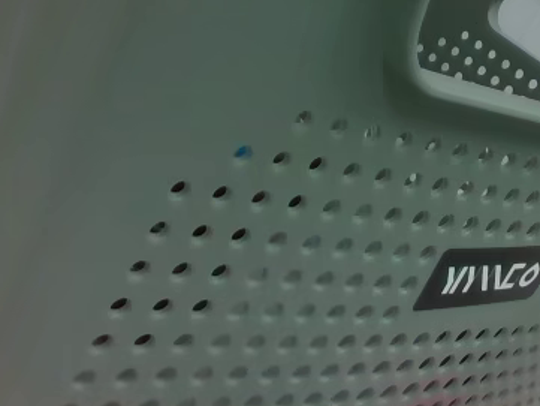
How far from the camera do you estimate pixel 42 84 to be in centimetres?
15.6

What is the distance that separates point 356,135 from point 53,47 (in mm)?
70

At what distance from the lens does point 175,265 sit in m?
0.195

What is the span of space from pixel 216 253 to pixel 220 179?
21mm

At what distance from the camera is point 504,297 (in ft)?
0.907

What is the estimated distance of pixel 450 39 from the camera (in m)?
0.493

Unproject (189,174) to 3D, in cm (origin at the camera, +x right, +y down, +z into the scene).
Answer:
(-1.6, -0.6, 18.0)

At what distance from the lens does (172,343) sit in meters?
0.209

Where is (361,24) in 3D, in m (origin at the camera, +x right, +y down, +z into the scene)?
(0.018, -0.035, 0.175)

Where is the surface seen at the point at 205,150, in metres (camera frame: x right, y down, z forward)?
(-0.013, -0.010, 0.178)

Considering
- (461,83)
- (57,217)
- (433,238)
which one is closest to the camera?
(57,217)

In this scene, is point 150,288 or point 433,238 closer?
point 150,288

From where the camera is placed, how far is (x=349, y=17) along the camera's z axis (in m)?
0.172

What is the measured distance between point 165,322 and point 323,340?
5.1 cm

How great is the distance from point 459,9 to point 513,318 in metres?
0.246

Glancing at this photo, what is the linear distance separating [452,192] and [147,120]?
91mm

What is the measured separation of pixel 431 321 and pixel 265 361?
0.056 meters

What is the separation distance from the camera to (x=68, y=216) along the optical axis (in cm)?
17.3

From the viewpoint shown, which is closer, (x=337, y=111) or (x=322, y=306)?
(x=337, y=111)

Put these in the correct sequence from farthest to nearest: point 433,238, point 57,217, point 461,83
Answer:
point 433,238, point 461,83, point 57,217

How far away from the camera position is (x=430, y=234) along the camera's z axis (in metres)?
0.232

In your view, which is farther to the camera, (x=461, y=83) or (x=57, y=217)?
(x=461, y=83)

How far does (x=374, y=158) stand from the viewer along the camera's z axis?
0.203m
